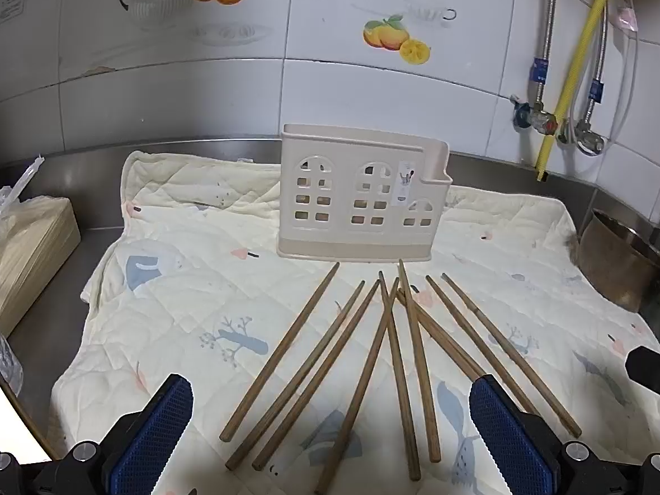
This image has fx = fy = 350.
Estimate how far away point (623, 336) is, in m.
0.328
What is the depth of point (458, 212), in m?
0.503
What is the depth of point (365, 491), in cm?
18.6
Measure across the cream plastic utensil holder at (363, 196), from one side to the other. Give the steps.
Physical size ≈ 15.7 cm
Edge pixels: (361, 261), (368, 129)
Apparent size = sqrt((368 - 361)^2 + (261 - 129)^2) = 132 px
